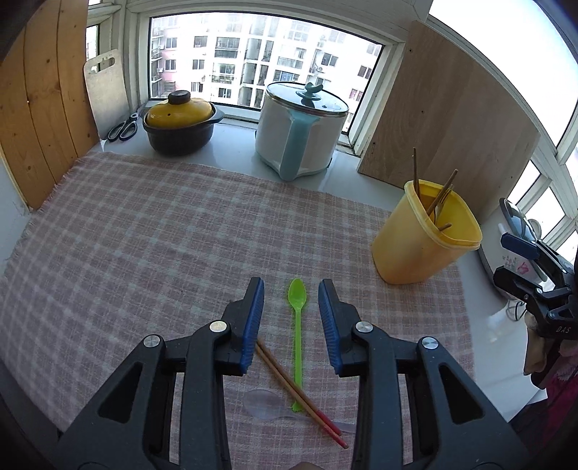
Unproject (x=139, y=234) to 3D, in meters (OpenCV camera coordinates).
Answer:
(-0.229, 0.009, 0.285)

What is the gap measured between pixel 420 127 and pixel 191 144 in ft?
1.662

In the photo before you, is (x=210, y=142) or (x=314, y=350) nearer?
(x=314, y=350)

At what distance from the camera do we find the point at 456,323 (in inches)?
11.93

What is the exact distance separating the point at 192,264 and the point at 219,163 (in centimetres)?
23.3

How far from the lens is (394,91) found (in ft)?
1.221

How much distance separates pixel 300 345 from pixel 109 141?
2.066 feet

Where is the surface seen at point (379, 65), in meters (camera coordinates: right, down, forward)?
(0.219, -0.396, 0.403)

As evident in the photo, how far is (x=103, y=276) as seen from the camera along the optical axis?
0.228 m

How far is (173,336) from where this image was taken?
0.218 m

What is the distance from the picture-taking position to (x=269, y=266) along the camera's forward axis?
0.307 meters

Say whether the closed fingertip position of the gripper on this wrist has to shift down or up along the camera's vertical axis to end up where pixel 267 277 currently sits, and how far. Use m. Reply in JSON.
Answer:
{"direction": "down", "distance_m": 0.031}

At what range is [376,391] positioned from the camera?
47 mm

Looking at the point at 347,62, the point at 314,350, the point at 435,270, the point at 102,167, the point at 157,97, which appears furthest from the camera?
the point at 157,97

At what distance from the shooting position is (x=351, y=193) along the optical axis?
456 mm

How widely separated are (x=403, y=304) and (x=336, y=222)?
18.4cm

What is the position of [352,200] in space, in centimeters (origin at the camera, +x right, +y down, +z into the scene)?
(13.0, -5.8, 44.4)

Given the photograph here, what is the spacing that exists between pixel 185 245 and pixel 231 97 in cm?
46.3

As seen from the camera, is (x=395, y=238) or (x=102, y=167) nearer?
(x=395, y=238)

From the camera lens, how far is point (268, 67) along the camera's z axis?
1.528 ft

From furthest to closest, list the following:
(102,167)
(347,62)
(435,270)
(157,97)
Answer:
(157,97) > (347,62) > (102,167) > (435,270)

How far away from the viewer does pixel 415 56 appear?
12.08 inches

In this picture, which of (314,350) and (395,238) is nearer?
(314,350)

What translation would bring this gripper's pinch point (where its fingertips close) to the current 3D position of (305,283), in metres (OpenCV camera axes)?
(0.022, 0.042, 0.173)

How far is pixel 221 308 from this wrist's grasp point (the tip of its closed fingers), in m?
0.163

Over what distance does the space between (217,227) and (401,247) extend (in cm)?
27.1

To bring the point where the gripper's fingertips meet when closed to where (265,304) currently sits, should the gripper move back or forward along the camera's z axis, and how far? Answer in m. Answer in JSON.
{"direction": "forward", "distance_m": 0.142}
